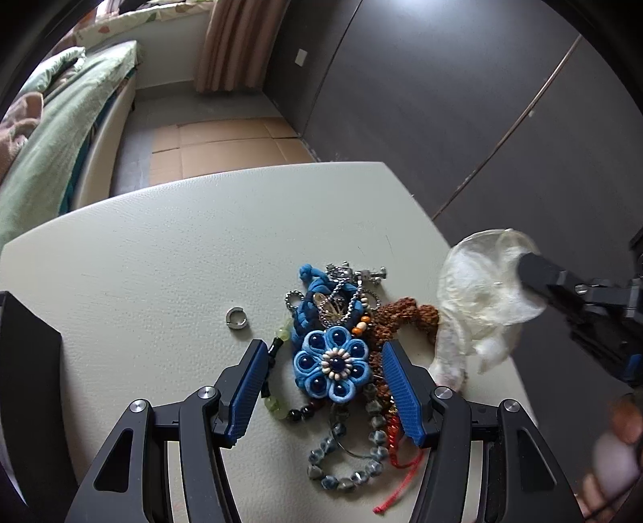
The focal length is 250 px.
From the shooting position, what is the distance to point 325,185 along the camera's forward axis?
8.51 inches

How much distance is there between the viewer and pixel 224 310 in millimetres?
135

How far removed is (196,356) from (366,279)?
12.1 cm

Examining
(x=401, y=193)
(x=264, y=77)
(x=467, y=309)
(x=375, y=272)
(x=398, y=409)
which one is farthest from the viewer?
(x=264, y=77)

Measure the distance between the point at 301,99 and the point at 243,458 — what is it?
1.25m

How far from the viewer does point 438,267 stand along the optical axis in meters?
0.21

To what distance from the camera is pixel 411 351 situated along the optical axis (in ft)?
0.54

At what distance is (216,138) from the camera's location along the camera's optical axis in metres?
0.87

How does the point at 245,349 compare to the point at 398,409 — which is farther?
the point at 245,349

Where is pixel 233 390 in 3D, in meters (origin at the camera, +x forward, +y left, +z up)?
(0.079, 0.032, -0.040)

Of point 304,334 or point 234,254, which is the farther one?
point 234,254

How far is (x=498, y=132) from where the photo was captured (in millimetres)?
369

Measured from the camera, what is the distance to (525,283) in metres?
0.09

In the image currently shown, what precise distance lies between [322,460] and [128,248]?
0.18 meters

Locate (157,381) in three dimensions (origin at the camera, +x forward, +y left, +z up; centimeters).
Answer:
(10.2, 8.8, -5.4)

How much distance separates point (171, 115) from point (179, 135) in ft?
0.79

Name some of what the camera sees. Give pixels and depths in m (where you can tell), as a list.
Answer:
- pale desk (161,250): 0.137 m
- blue knotted cord (312,282)
- green-covered bed (52,161)
- blue fabric flower (332,364): 0.115 m
- red cord (402,485)
- thin clear plastic bag (482,294)

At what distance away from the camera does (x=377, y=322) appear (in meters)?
0.15
